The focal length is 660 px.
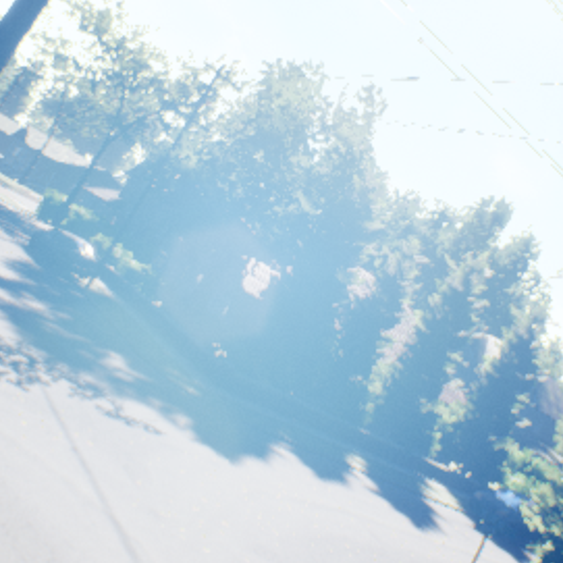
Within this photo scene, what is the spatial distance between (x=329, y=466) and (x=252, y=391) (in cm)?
447

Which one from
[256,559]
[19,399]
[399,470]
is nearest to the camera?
[256,559]

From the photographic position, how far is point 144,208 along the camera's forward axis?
5965cm

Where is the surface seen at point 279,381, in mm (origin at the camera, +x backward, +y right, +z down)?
(-27029, -21, 3678)

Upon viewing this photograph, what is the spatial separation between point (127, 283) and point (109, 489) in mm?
23437

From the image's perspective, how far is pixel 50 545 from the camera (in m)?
9.23

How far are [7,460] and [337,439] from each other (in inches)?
783

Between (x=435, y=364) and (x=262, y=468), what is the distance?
16.5 m

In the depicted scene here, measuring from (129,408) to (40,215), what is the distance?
126ft

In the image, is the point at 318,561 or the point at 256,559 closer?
the point at 256,559

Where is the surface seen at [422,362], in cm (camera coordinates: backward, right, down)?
(-3349, 702, 372)

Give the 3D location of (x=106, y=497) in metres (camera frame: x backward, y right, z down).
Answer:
(-11.49, -2.78, 3.35)

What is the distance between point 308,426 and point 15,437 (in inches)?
693

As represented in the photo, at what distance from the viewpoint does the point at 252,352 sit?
26.2 metres

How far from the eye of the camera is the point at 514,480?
38721 millimetres

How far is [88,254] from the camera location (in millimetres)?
31778

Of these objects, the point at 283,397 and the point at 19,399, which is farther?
the point at 283,397

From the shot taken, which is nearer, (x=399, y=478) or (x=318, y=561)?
(x=318, y=561)

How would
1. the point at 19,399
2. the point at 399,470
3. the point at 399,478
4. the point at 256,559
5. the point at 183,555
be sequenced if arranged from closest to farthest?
the point at 183,555, the point at 256,559, the point at 19,399, the point at 399,478, the point at 399,470

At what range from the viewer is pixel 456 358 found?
109 ft

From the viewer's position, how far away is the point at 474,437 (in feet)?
122

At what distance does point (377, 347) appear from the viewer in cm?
3134

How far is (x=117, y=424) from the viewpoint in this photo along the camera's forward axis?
15252 mm
